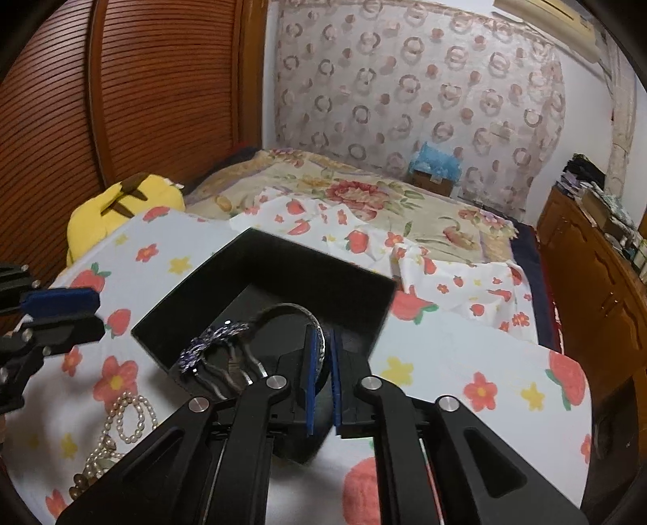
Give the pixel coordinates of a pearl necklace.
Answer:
(130, 416)

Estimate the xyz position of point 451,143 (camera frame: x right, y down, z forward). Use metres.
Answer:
(0.955, -0.956, 1.492)

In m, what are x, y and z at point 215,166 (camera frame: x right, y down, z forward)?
(-0.492, -0.489, 1.000)

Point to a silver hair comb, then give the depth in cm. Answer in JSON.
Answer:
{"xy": [210, 337], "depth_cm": 17.3}

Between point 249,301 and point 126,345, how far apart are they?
127 mm

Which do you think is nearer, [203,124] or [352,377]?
[352,377]

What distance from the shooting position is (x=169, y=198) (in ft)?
1.824

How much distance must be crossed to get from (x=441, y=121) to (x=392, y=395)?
1959mm

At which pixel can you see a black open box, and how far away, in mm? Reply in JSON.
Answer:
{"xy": [324, 279], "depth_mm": 186}

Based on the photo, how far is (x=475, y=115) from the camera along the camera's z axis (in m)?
1.262

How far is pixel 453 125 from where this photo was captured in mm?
1395

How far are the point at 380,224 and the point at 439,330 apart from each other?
2.322ft

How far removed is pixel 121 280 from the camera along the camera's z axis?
0.220 m

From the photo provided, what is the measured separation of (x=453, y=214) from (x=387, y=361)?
39.79 inches

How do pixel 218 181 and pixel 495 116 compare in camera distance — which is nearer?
pixel 218 181

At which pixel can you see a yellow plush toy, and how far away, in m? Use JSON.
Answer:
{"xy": [117, 202], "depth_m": 0.469}

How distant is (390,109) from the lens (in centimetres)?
151.1

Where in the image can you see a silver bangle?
(291, 309)

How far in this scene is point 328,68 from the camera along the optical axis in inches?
56.78

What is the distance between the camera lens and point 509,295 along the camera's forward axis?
0.536 meters

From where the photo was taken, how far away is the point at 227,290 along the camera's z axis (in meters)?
0.198

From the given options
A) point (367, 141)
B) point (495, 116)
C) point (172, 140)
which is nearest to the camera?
point (172, 140)
